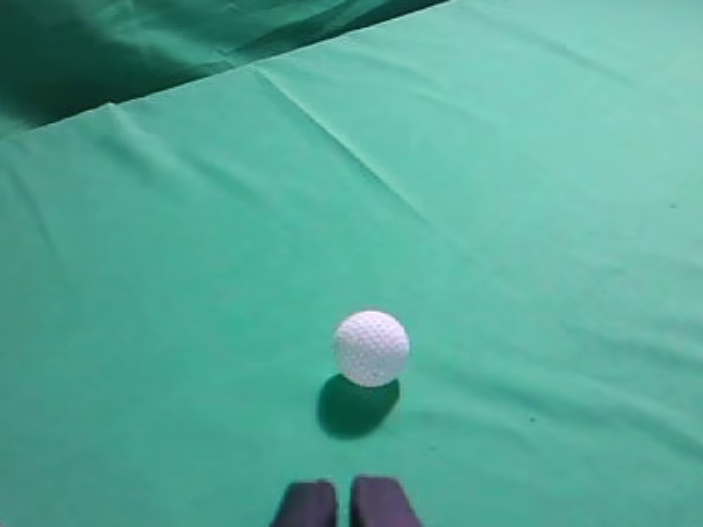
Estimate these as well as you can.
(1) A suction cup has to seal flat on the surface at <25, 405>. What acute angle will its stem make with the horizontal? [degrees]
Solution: 90
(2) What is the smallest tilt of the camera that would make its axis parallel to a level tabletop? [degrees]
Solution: 37
